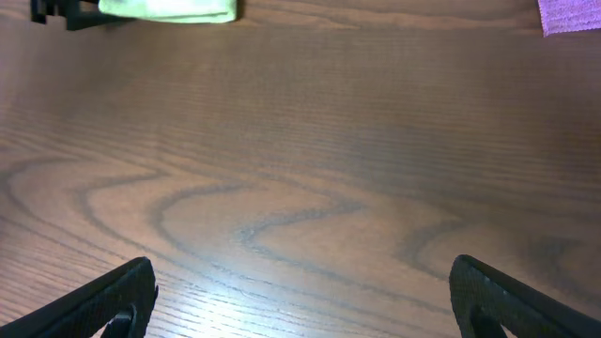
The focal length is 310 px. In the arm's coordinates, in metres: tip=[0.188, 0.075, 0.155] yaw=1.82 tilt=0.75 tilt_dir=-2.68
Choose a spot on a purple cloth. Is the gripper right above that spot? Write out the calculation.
Purple cloth: pixel (568, 15)
Spot straight below the gripper: (338, 268)
Gap right in the picture: about 0.203 m
Gap up in the picture: about 0.204 m
Picture right, in the arm's axes = (cos(yaw), sin(yaw)) = (cos(1.82), sin(1.82)) = (-0.247, 0.969)
Picture up, in the arm's axes = (-sin(yaw), cos(yaw)) = (-0.969, -0.247)
Move = gap right * picture right + gap up * picture up = 0.203 * (-0.247, 0.969) + 0.204 * (-0.969, -0.247) = (-0.248, 0.146) m
New position = tip + move = (0.188, 0.075) + (-0.248, 0.146) = (-0.060, 0.221) m
Length of the move = sqrt((-0.248)^2 + 0.146^2) = 0.288 m
Lined up (within 0.02 m)? 0.288 >= 0.02, so no
